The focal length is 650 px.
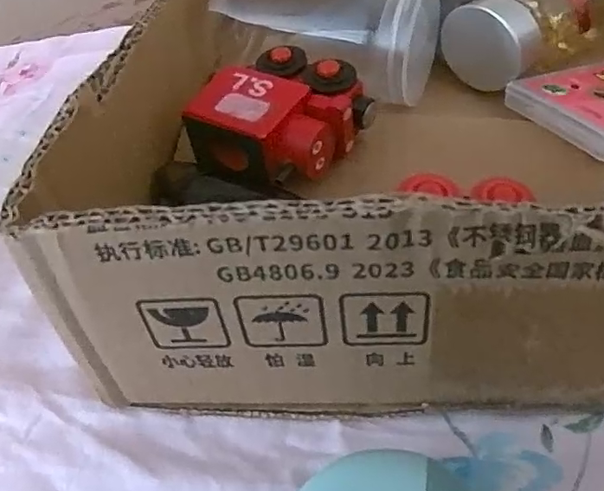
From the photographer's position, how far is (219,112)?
21.2cm

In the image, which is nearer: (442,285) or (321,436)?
(442,285)

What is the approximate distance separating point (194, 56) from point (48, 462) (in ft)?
0.57

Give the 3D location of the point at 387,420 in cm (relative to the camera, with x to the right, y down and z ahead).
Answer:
(2.4, 4.9, 17.6)

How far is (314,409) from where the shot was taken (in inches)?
6.91

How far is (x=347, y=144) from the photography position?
8.84 inches

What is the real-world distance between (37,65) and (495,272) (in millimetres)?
322

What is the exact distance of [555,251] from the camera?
12.6cm

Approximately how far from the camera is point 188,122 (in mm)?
217

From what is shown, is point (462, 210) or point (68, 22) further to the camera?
point (68, 22)

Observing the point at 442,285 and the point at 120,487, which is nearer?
the point at 442,285

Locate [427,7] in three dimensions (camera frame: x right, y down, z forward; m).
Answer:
(0.046, -0.096, 0.240)

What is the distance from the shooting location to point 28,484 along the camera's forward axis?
0.17m

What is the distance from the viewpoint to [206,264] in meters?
0.14

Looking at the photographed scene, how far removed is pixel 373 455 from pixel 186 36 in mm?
189

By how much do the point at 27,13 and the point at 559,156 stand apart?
15.98 inches

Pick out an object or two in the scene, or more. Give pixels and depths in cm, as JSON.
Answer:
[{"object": "cardboard box", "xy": [305, 326], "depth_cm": 15.0}]

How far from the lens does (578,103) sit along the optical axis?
23.3 cm
